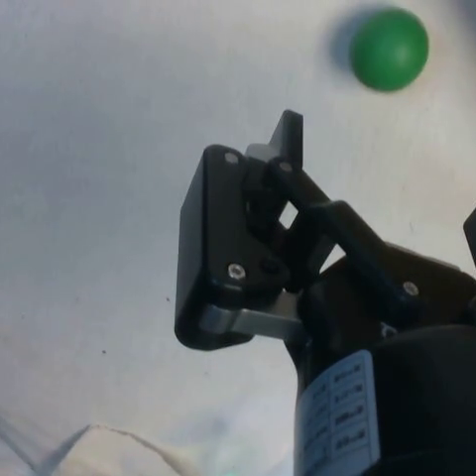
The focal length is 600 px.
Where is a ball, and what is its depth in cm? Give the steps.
Position in the image: (390, 48)
Endpoints: (347, 49), (428, 49)
Apparent span = 428 - 347 = 81 px
Physical span ≈ 4.4 cm
Distance from the camera = focal length · physical span / apparent span = 600 · 4.4 / 81 = 32.6 cm
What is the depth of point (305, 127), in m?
0.387
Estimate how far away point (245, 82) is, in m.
0.367
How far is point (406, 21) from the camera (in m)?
0.318
